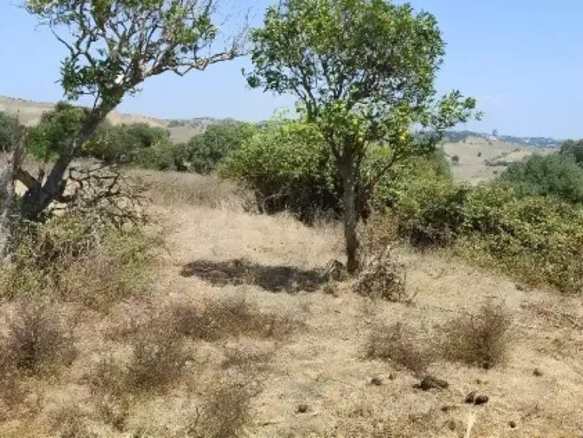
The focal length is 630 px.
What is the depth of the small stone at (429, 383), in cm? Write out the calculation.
Opposite edges: (414, 386), (448, 383)
Real size ≈ 32.1 cm
Size in the image = √((448 - 414)² + (386 - 383)²) = 34 px
Depth = focal length · real size / size in the image = 630 · 32.1 / 34 = 594.8 cm
